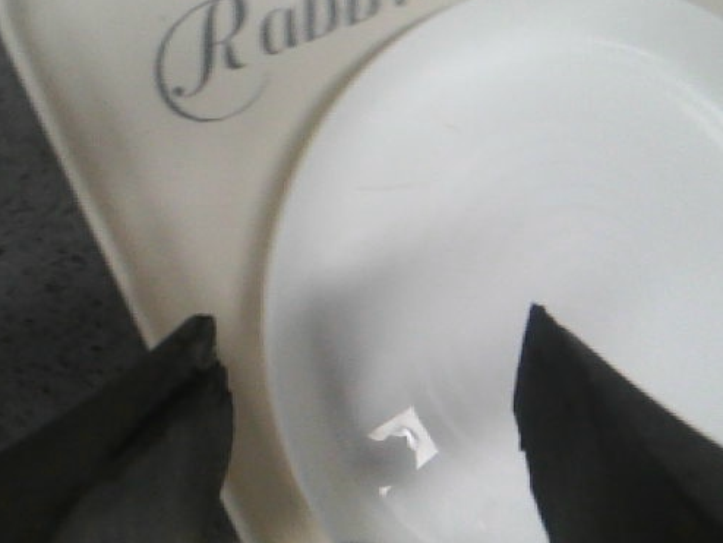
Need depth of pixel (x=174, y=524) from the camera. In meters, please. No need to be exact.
0.10

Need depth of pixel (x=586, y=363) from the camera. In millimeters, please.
99

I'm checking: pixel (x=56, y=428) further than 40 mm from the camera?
Yes.

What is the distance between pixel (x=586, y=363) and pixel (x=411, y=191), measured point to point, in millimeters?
103

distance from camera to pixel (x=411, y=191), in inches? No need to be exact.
8

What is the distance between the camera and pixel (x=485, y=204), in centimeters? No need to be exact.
20

